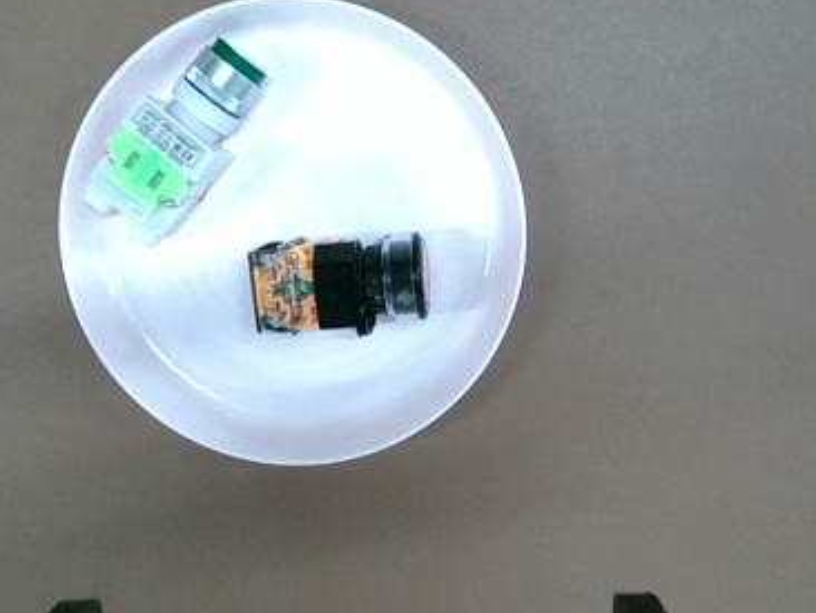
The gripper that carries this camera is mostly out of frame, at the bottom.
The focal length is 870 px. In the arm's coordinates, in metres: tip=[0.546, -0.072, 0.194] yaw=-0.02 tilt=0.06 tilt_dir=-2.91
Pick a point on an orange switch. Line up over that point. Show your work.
Orange switch: at (337, 286)
Spot straight below the gripper: (411, 381)
Gap right in the image ≈ -0.026 m
Gap up in the image ≈ 0.042 m
Image right, in the arm's axes = (cos(yaw), sin(yaw)) = (cos(-0.02), sin(-0.02)) = (1.000, -0.020)
Image up, in the arm's axes = (-sin(yaw), cos(yaw)) = (0.020, 1.000)
Move = gap right × image right + gap up × image up = -0.026 × (1.000, -0.020) + 0.042 × (0.020, 1.000) = (-0.025, 0.043) m
Goal = tip + move = (0.546, -0.072) + (-0.025, 0.043) = (0.521, -0.029) m
Distance to move = √((-0.025)² + 0.043²) = 0.050 m
Already lined up (within 0.02 m)? 0.050 ≥ 0.02, so no
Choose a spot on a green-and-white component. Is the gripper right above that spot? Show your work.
Green-and-white component: at (163, 161)
Spot straight below the gripper: (411, 381)
Gap right in the image ≈ -0.090 m
Gap up in the image ≈ 0.091 m
Image right, in the arm's axes = (cos(yaw), sin(yaw)) = (cos(-0.02), sin(-0.02)) = (1.000, -0.020)
Image up, in the arm's axes = (-sin(yaw), cos(yaw)) = (0.020, 1.000)
Move = gap right × image right + gap up × image up = -0.090 × (1.000, -0.020) + 0.091 × (0.020, 1.000) = (-0.088, 0.093) m
Goal = tip + move = (0.546, -0.072) + (-0.088, 0.093) = (0.458, 0.021) m
Distance to move = √((-0.088)² + 0.093²) = 0.128 m
Lined up (within 0.02 m)? 0.128 ≥ 0.02, so no
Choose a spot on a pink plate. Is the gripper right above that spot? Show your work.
Pink plate: at (299, 406)
Spot straight below the gripper: (411, 381)
Gap right in the image ≈ -0.047 m
Gap up in the image ≈ -0.011 m
Image right, in the arm's axes = (cos(yaw), sin(yaw)) = (cos(-0.02), sin(-0.02)) = (1.000, -0.020)
Image up, in the arm's axes = (-sin(yaw), cos(yaw)) = (0.020, 1.000)
Move = gap right × image right + gap up × image up = -0.047 × (1.000, -0.020) + (-0.011) × (0.020, 1.000) = (-0.047, -0.010) m
Goal = tip + move = (0.546, -0.072) + (-0.047, -0.010) = (0.499, -0.082) m
Distance to move = √((-0.047)² + (-0.010)²) = 0.048 m
Lined up (within 0.02 m)? 0.048 ≥ 0.02, so no
